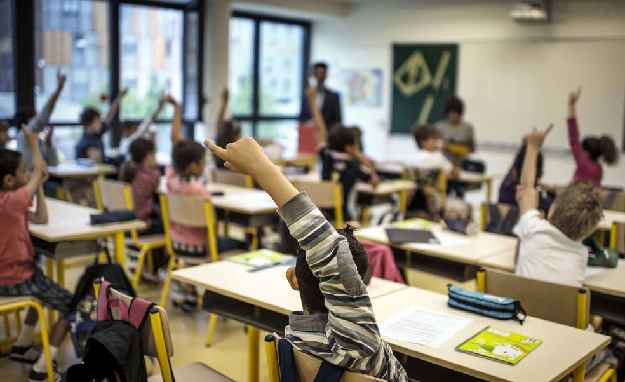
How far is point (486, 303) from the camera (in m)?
2.20
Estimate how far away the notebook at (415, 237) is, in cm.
334.8
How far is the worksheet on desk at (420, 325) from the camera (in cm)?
207.4
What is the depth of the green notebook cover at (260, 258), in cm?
288.7
